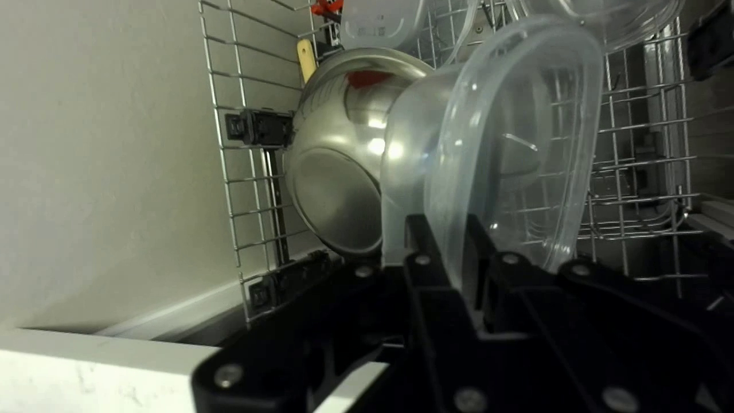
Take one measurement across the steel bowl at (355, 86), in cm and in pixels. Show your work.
True span ~ 21.5 cm
Edges: (320, 238), (376, 49)
Span in pixels = sqrt((376 - 320)**2 + (238 - 49)**2) = 197 px
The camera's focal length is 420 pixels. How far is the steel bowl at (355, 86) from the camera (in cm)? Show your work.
Depth = focal length * true span / span in pixels = 420 * 21.5 / 197 = 45.8 cm
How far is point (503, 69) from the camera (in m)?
0.163
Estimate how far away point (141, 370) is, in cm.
26.9
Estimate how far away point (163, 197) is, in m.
0.548
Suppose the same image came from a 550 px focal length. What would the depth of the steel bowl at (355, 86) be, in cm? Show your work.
Depth = focal length * true span / span in pixels = 550 * 21.5 / 197 = 60.0 cm
